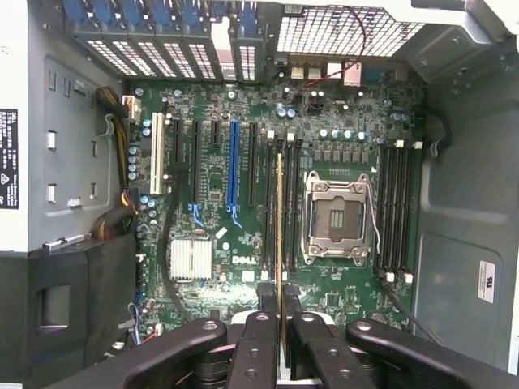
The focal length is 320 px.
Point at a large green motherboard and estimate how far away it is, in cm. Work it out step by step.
Position in the image: (339, 138)
Edge pixels: (140, 205), (417, 198)
Span in pixels = sqrt((417 - 140)^2 + (205 - 198)^2) = 277 px
Physical span: about 30.3 cm
Depth = focal length * physical span / span in pixels = 320 * 30.3 / 277 = 35.0 cm
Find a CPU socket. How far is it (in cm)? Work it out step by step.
Position in the image: (336, 226)
Edge pixels: (334, 257), (338, 181)
Span in pixels = sqrt((338 - 334)^2 + (257 - 181)^2) = 76 px
Physical span: about 8.3 cm
Depth = focal length * physical span / span in pixels = 320 * 8.3 / 76 = 34.9 cm
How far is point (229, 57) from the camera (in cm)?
27.6
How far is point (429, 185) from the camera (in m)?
0.34
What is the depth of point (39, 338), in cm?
21.5
